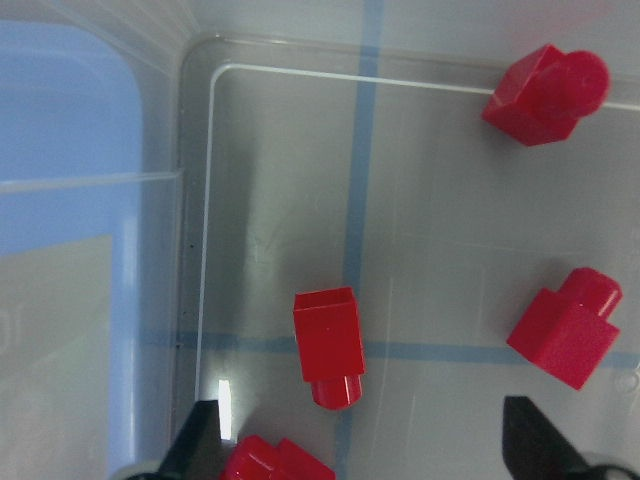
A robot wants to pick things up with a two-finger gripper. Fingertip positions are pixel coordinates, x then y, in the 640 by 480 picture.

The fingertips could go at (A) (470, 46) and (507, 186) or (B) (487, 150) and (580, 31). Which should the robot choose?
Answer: B

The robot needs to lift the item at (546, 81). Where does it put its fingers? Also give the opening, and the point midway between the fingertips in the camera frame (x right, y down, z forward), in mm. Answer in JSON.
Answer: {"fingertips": [[524, 28], [557, 164]], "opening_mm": 64, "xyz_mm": [100, -66, 213]}

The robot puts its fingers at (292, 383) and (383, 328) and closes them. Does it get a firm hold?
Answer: Yes

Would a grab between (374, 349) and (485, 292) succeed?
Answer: No

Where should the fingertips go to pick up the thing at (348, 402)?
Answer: [[279, 345], [378, 330]]

